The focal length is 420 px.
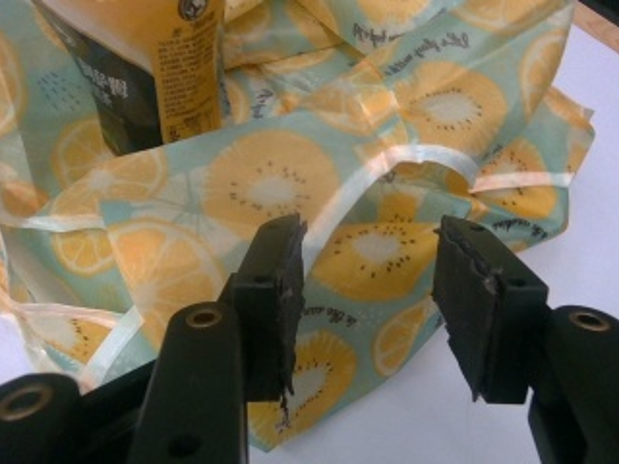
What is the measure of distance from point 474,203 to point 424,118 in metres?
0.037

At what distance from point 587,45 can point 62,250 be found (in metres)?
0.370

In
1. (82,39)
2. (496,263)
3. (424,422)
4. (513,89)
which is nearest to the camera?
(496,263)

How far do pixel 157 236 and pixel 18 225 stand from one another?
7.4cm

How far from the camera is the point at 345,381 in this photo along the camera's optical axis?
16.8cm

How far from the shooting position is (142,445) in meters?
0.047

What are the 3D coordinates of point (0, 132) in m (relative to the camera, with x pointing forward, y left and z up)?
(0.173, 0.124, 0.040)

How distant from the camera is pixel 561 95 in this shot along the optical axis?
0.191 metres

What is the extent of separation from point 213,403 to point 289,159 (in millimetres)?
109

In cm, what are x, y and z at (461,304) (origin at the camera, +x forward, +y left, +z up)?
(8.7, -3.2, -1.5)

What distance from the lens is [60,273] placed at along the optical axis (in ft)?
0.540

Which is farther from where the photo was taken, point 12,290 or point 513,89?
point 513,89

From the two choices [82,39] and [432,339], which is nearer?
[82,39]

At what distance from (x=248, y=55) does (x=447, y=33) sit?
0.113 metres

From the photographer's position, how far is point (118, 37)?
0.118 meters

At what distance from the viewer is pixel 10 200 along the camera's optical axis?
180 mm

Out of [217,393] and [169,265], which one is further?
[169,265]

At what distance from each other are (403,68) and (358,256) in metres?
0.084

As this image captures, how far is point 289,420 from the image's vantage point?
0.160m

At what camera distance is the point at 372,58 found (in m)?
0.181

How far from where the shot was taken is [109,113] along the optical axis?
15.7 centimetres

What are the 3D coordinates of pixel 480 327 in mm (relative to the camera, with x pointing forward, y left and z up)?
(77, -32, -18)

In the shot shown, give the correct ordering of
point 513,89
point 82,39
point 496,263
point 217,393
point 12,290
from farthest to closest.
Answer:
point 513,89, point 12,290, point 82,39, point 496,263, point 217,393
